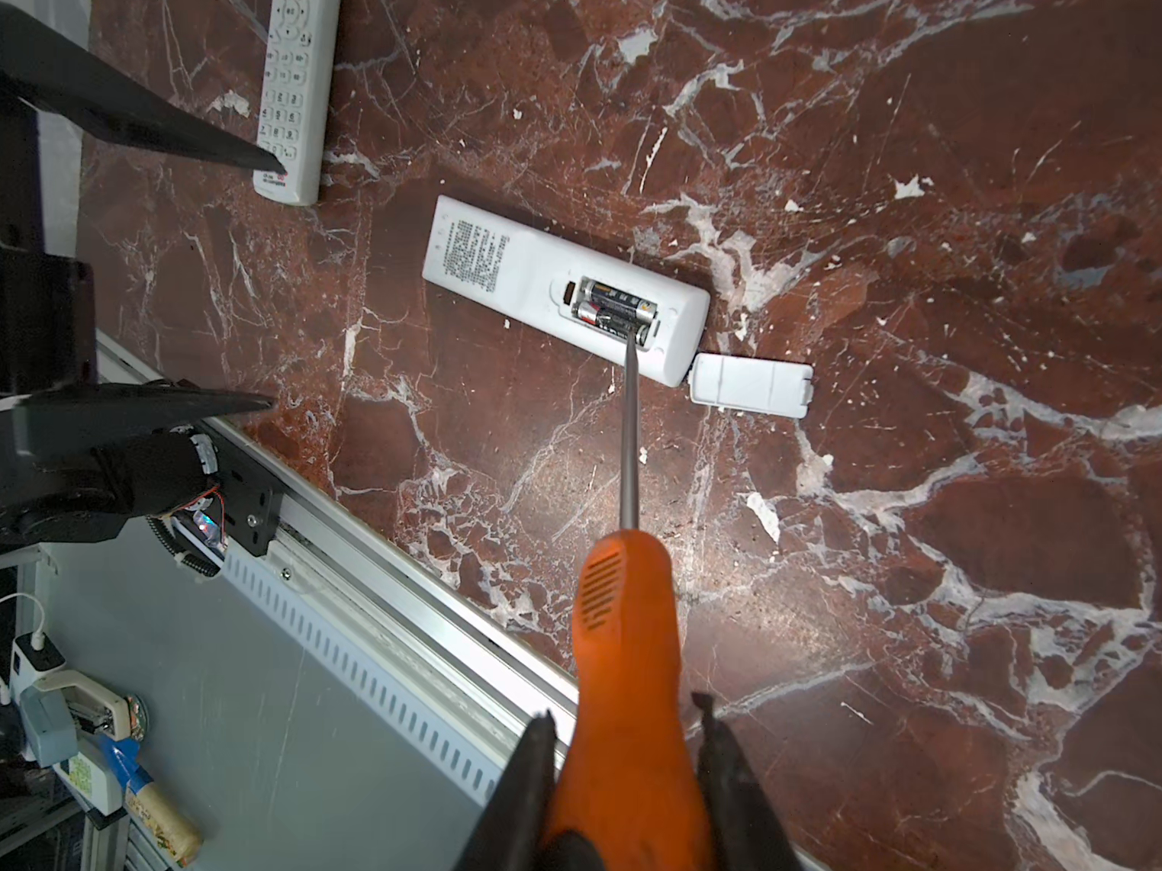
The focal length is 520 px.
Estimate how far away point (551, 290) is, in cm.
28.8
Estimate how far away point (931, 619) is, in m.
0.248
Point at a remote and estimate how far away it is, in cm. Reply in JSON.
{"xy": [300, 155], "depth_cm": 35.1}
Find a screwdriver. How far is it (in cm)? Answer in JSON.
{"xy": [626, 797], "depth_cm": 7.0}
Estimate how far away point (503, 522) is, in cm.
34.4
